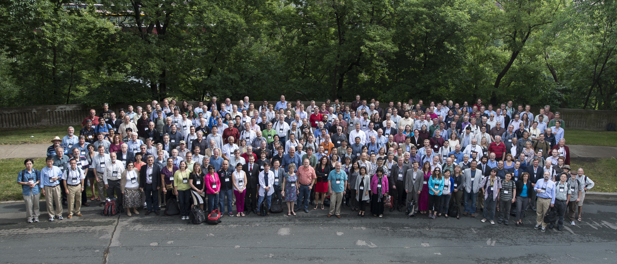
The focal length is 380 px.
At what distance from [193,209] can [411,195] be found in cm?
534

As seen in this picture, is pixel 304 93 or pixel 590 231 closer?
pixel 590 231

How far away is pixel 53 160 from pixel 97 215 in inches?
69.9

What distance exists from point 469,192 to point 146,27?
15457 mm

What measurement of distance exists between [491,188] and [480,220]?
33.7 inches

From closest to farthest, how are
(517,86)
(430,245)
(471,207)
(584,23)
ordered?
(430,245) → (471,207) → (584,23) → (517,86)

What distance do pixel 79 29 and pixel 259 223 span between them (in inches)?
514

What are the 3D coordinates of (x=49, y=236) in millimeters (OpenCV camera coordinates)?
(-5496, 2213, 8023)

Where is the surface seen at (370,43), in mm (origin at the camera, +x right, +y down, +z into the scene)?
(2518, -3577, 15352)

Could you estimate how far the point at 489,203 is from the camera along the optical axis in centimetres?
932

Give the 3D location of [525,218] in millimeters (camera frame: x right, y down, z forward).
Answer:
(5516, 2194, 9609)

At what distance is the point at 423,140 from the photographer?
11.6 m

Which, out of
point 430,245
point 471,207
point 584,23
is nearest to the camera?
point 430,245

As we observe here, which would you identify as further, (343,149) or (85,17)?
(85,17)

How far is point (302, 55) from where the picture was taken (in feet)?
63.9

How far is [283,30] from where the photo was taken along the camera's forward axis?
66.6ft

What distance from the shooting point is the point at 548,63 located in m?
21.1

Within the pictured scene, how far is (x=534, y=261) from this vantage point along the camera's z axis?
7.46 metres

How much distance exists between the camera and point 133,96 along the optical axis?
56.9 feet

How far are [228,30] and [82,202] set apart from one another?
993 cm

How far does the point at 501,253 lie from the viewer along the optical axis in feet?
25.3

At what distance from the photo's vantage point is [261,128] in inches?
490

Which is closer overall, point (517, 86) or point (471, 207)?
point (471, 207)
